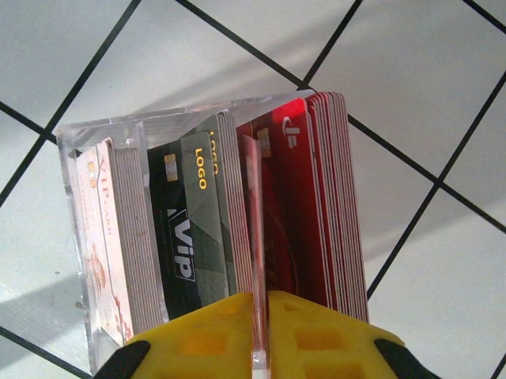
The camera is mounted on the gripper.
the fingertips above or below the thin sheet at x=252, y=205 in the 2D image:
below
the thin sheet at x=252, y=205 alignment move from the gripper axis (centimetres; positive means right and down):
-0.2, -2.1
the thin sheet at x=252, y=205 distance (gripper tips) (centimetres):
3.3
